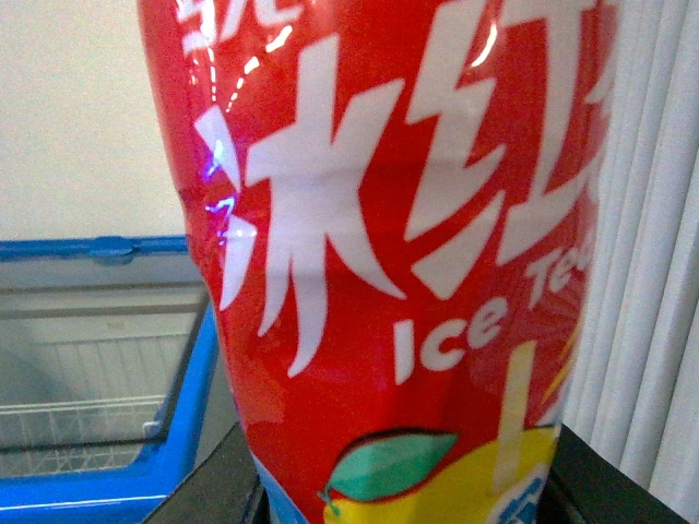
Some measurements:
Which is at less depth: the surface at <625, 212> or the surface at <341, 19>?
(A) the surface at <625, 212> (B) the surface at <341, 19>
(B) the surface at <341, 19>
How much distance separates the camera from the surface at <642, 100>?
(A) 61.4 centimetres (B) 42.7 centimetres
(B) 42.7 centimetres
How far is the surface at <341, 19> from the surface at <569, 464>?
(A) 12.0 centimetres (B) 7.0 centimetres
(B) 7.0 centimetres
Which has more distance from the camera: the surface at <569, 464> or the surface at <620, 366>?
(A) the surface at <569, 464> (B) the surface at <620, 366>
(B) the surface at <620, 366>
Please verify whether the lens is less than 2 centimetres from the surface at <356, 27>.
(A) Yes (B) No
(B) No
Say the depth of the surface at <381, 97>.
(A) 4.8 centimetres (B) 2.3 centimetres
(A) 4.8 centimetres
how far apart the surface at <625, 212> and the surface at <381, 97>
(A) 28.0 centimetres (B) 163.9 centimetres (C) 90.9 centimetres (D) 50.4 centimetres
(D) 50.4 centimetres
